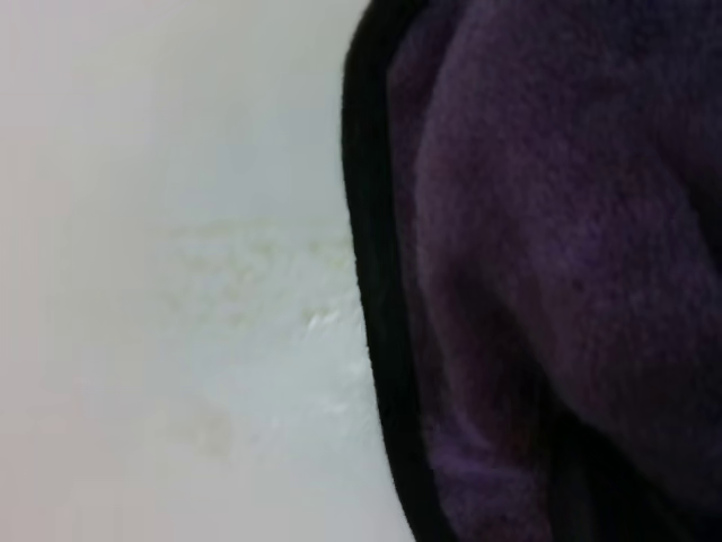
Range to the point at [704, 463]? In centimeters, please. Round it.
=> ~11 centimeters
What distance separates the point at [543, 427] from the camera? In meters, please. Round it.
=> ~0.12 meters
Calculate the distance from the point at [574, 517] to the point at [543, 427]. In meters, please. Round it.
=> ~0.03 meters
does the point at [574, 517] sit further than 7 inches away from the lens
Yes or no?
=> no
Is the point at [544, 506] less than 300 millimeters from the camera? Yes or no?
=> yes
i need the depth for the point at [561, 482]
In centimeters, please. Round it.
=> ~11 centimeters
